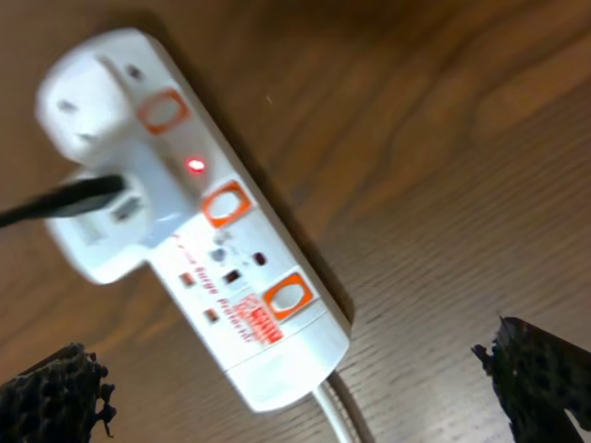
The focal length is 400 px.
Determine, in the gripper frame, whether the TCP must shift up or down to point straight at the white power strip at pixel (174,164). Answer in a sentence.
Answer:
In the tool frame, pointing straight at the white power strip at pixel (174,164) requires the gripper to move up.
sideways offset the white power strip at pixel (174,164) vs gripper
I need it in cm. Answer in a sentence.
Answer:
Relative to the jaws, the side-to-side position of the white power strip at pixel (174,164) is 4.7 centimeters left.
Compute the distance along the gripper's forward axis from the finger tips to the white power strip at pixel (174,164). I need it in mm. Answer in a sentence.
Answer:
The remaining forward travel before the fingers are even with the white power strip at pixel (174,164) is 98 millimeters.
